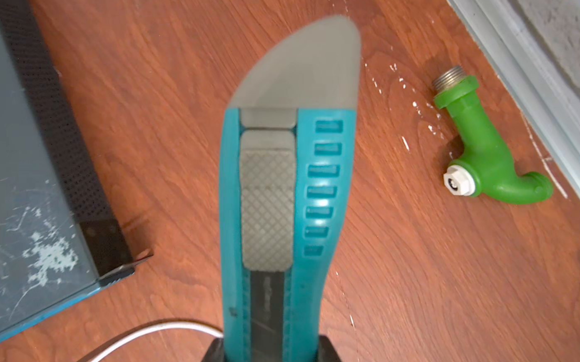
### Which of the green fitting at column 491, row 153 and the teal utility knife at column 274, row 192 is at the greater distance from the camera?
The green fitting

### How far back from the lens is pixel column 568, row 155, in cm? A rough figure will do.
About 23 centimeters

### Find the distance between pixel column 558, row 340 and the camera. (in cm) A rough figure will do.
About 22 centimeters

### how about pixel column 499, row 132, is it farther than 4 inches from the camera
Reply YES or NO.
YES

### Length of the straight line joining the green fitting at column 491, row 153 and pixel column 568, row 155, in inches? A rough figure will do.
About 3 inches

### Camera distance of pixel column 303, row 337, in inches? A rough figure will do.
About 3 inches

